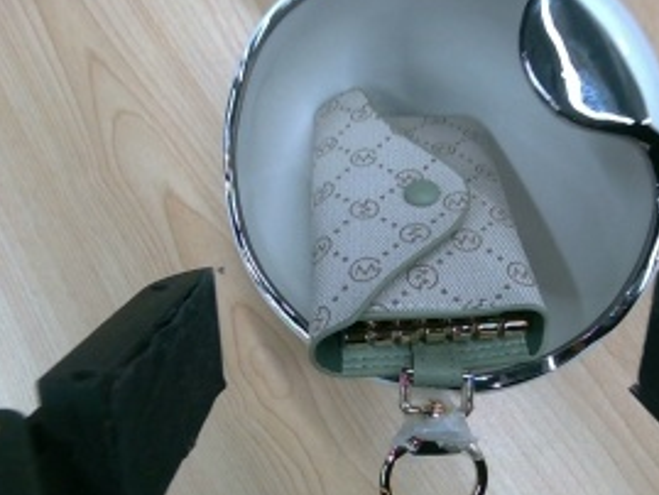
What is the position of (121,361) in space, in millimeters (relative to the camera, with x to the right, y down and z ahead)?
(-26, 14, 69)

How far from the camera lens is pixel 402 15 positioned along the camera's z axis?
0.183 m

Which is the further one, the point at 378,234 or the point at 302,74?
the point at 302,74

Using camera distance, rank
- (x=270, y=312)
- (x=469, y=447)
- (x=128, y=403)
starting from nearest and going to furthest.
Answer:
(x=128, y=403) → (x=469, y=447) → (x=270, y=312)

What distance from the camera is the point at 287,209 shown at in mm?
177

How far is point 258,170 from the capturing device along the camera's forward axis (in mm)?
174

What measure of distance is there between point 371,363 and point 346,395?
0.085 m

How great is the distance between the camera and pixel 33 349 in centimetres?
22.9

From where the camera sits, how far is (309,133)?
0.194 meters

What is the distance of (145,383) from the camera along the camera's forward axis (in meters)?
0.072

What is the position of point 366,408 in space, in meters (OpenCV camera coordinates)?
(0.016, 0.068, 0.223)

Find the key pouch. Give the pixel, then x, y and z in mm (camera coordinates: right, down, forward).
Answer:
(417,256), at (24, 2, 140)

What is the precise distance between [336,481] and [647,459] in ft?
0.448

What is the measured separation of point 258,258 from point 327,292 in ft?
0.116

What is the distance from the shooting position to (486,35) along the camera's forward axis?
0.575 feet

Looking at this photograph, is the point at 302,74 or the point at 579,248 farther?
the point at 302,74

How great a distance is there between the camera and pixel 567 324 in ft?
0.457

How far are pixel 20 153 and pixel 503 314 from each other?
0.213 meters
